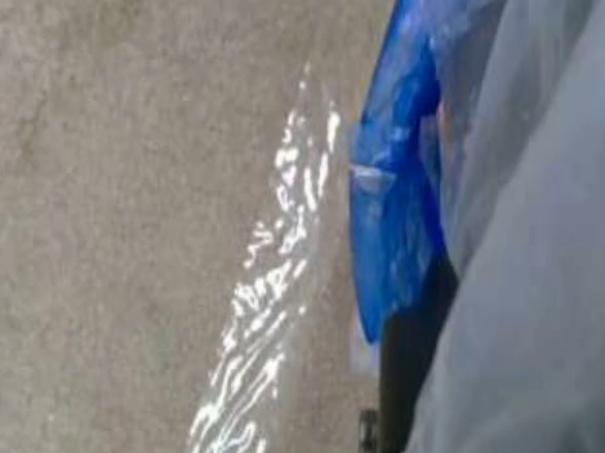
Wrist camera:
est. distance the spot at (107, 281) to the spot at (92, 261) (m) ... 0.01
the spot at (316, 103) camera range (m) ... 0.34
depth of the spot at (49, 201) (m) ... 0.33
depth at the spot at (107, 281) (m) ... 0.33
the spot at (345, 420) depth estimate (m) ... 0.33
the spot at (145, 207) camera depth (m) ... 0.33
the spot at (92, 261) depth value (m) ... 0.33
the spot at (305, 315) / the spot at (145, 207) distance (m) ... 0.09
